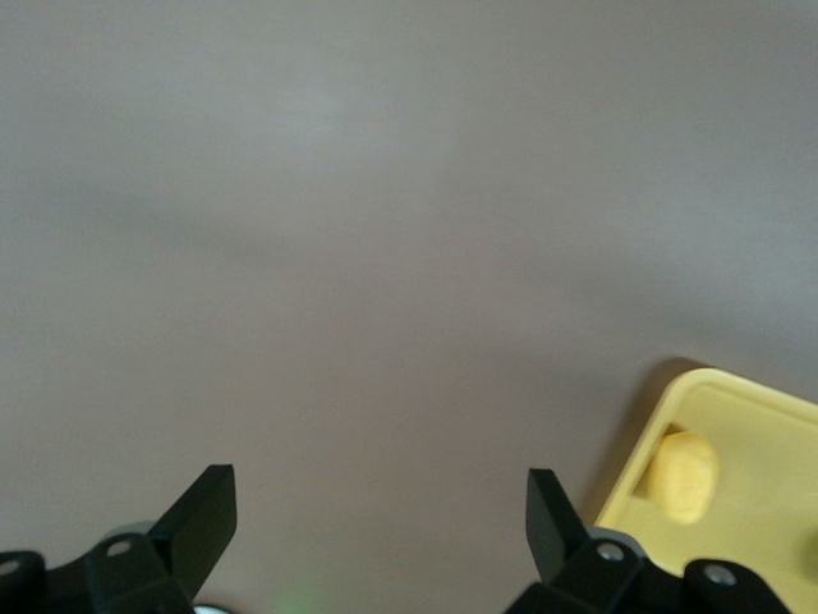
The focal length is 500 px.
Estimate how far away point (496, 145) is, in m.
0.465
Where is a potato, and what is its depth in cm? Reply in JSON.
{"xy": [678, 476], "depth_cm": 48.1}
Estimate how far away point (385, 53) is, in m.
0.459
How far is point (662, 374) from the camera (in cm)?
49.4
